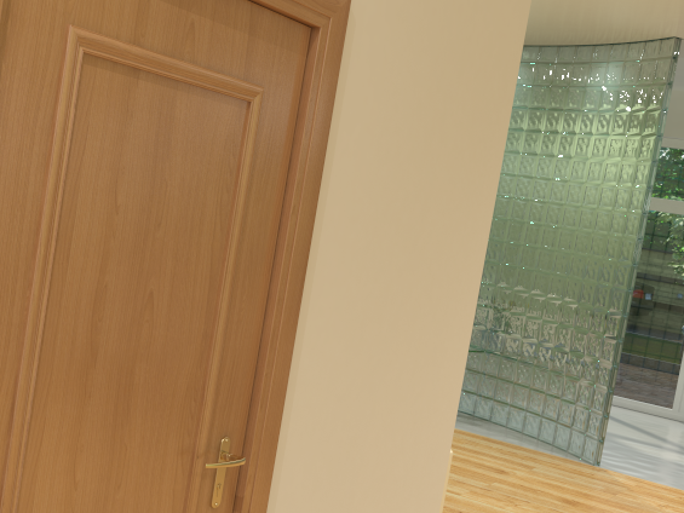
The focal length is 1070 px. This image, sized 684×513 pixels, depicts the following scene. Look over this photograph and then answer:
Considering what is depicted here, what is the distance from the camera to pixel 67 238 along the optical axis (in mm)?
1791

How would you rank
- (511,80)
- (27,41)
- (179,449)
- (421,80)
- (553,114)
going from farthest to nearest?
(553,114), (511,80), (421,80), (179,449), (27,41)

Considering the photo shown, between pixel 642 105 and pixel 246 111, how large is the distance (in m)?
6.87

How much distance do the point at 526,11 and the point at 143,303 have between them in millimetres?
1758

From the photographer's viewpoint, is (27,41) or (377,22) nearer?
(27,41)

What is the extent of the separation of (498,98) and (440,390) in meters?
0.88

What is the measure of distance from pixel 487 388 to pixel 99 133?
318 inches

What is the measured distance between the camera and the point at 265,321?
7.64 ft

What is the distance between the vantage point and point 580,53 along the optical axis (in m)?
9.19

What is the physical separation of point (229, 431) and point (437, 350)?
0.98m

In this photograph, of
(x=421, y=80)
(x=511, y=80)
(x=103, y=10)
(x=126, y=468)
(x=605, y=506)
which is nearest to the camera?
(x=103, y=10)

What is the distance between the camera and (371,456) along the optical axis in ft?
9.39

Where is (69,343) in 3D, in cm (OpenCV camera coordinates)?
(-47, 15, 183)

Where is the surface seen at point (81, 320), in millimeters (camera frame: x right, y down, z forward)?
(-449, 110, 1851)

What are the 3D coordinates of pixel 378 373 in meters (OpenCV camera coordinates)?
(0.10, 0.31, 2.82)

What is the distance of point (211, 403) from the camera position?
220 cm

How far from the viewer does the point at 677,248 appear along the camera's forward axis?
11.7m

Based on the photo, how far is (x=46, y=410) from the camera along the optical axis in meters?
1.81

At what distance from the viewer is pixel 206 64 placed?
6.65ft

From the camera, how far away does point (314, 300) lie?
97.6 inches

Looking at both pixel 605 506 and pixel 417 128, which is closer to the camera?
pixel 417 128

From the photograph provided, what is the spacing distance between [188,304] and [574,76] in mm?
7640

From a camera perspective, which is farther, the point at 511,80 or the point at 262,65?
the point at 511,80
